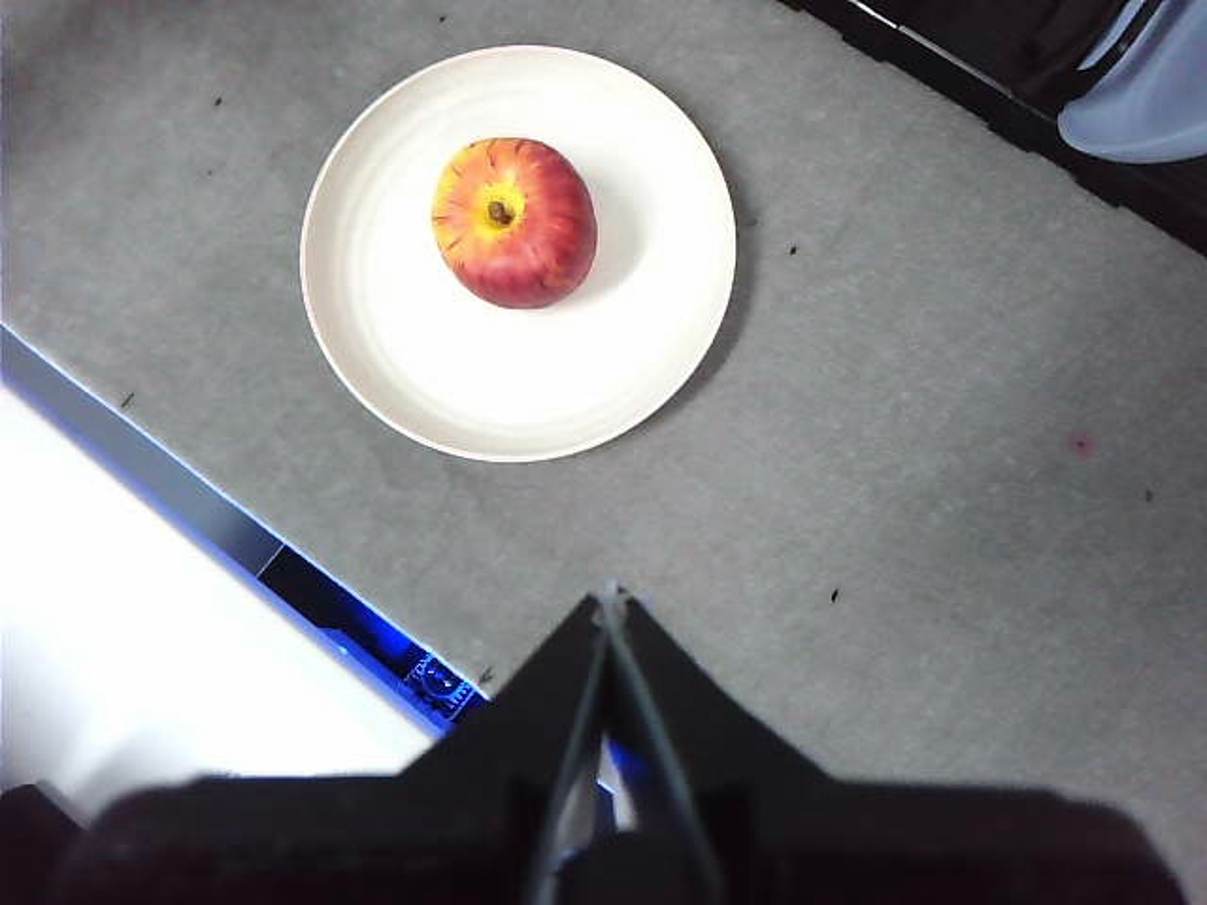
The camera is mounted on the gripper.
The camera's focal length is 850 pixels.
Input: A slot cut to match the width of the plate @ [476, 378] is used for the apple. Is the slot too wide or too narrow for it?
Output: too wide
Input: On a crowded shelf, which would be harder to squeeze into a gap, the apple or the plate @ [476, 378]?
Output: the plate
